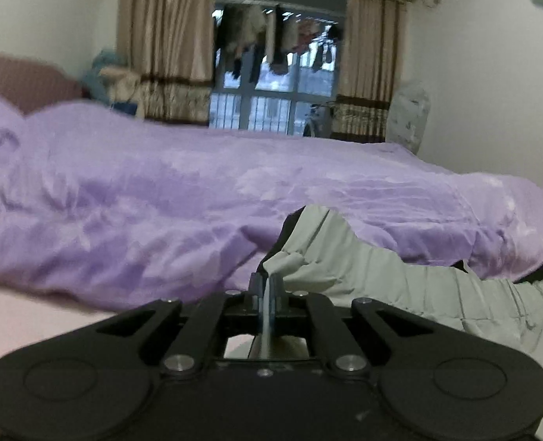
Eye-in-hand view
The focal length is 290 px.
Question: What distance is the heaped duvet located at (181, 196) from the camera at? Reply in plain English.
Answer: In this image, the depth of the heaped duvet located at (181, 196) is roughly 47.5 centimeters.

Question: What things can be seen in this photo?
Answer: Bedding, a pale grey-green cloth item with dark edging, curtains, a window, hanging clothes and a black gripper.

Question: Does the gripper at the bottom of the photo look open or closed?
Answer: It looks closed.

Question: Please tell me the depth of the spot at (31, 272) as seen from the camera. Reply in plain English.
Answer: The picture puts the spot at (31, 272) at a depth of 26.4 centimeters.

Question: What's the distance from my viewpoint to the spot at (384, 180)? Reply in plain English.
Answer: The camera sees the spot at (384, 180) at a depth of 58.3 centimeters.

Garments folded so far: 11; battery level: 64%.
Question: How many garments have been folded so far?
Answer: 11 garments

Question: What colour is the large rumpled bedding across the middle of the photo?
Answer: The bedding is light purple.

